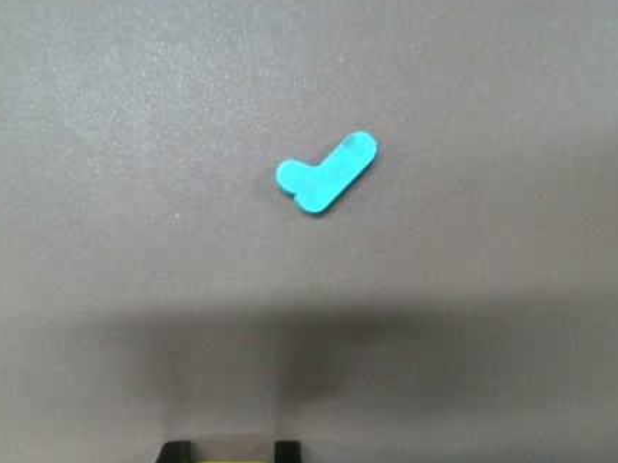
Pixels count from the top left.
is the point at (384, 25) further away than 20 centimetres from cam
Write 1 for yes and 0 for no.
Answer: 0
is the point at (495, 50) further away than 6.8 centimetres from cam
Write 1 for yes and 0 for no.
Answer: 1
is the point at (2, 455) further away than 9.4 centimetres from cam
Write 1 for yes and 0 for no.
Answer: 1
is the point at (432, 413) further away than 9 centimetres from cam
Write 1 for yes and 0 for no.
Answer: 1
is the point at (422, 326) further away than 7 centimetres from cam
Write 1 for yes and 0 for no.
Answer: 1
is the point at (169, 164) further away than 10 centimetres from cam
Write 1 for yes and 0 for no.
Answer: 1
